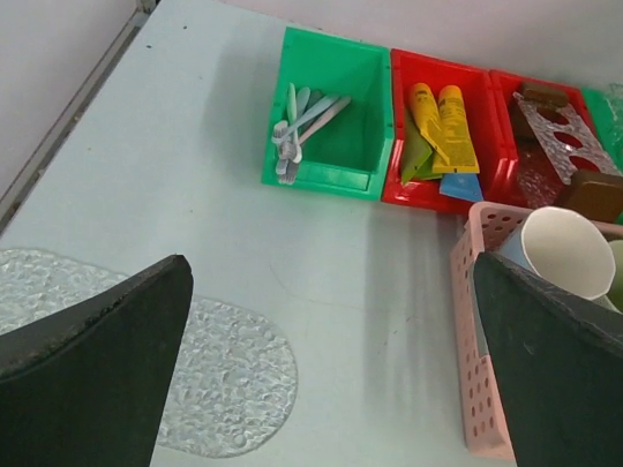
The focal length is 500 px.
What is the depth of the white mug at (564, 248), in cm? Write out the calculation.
Real size: about 8.0 cm
Edge pixels: (522, 225), (613, 275)
Size in the image = sqrt((613 - 522)^2 + (275 - 225)^2) = 104 px
Distance = focal length * real size / size in the image = 500 * 8.0 / 104 = 38.5 cm
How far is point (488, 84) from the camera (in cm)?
56.5
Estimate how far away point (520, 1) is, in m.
0.64
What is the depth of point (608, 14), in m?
0.63
